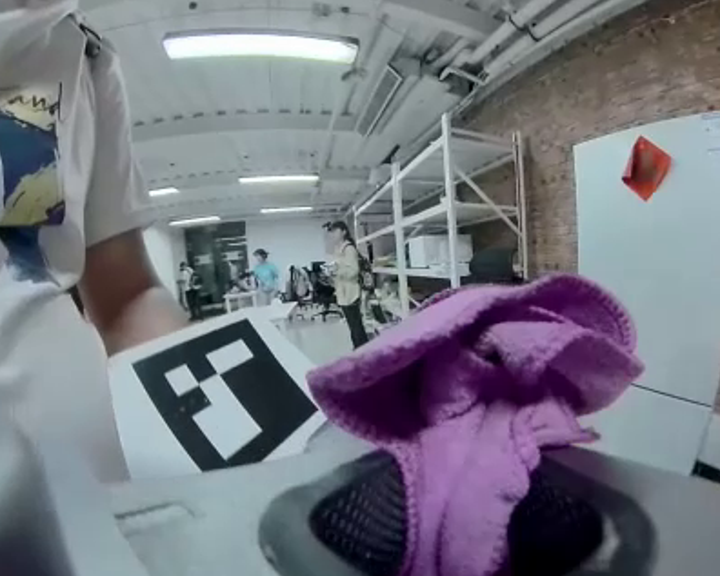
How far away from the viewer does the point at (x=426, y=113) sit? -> 235.9 centimeters
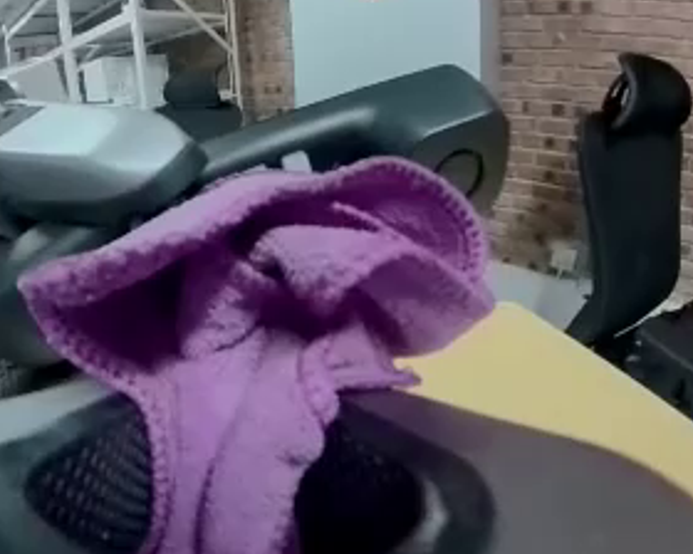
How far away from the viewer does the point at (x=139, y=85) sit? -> 126.2 centimeters
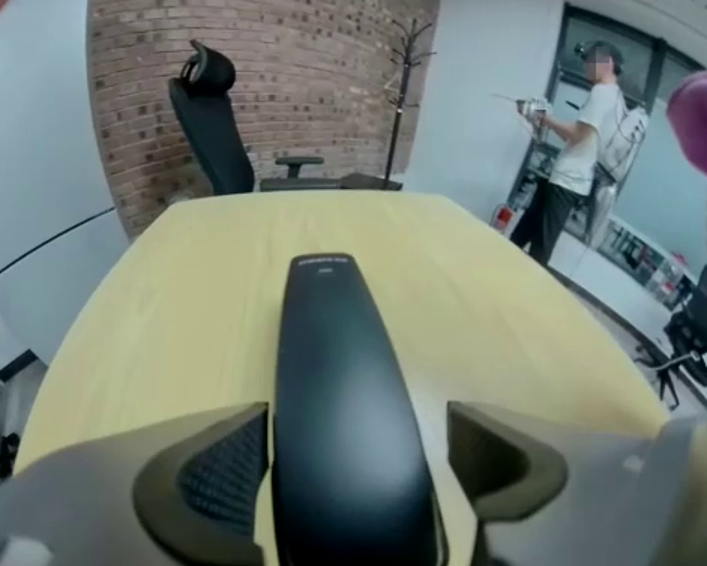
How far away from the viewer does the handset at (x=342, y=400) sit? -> 8.7 centimeters
